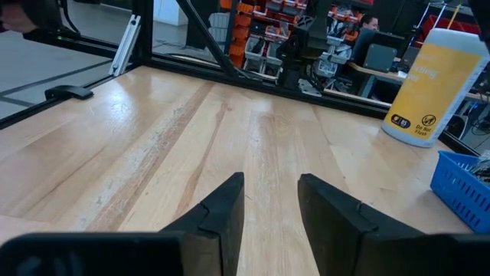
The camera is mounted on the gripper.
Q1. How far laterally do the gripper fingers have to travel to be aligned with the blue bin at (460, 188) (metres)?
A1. right 0.257 metres

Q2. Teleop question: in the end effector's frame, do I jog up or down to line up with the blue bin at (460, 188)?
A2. down

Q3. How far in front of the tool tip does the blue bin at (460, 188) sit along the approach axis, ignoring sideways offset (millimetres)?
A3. approx. 177 millimetres

